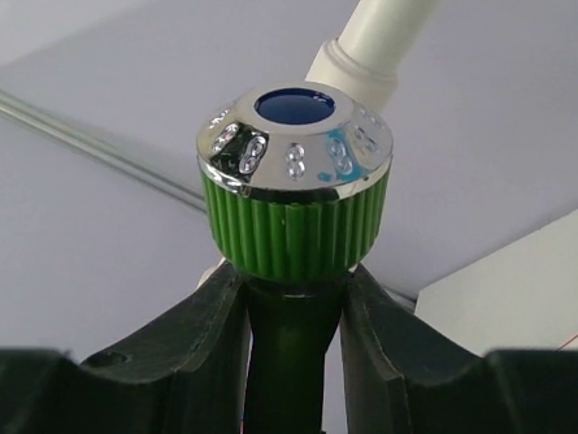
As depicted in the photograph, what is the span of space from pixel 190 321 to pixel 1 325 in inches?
32.58

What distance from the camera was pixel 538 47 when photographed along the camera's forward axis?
1.575ft

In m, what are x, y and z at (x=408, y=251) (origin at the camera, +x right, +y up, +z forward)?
(0.206, -0.059, 0.873)

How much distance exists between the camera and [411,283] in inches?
38.18

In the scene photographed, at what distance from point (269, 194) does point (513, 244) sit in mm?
727

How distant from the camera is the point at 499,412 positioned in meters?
0.033

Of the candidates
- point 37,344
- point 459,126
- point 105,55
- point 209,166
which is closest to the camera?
point 209,166

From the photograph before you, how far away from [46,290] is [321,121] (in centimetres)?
84.0

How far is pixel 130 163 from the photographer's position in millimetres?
935

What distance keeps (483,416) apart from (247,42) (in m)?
0.614

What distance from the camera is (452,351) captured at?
81 mm

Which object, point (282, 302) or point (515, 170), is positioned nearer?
point (282, 302)

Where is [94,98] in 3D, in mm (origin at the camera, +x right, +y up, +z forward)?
(-310, 189, 813)

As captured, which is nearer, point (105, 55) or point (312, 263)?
point (312, 263)

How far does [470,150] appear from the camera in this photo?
624mm

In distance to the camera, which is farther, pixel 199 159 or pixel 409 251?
pixel 409 251

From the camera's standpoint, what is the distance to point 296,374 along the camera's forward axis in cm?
11.7

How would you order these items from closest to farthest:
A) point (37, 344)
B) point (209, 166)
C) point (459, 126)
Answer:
point (209, 166) < point (459, 126) < point (37, 344)

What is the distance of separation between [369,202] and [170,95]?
0.692 metres

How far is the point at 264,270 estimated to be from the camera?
104mm

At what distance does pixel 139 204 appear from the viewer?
0.929 metres

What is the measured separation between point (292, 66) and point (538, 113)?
284 millimetres

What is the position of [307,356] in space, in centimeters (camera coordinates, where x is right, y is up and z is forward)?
(0.4, -3.2, 11.7)
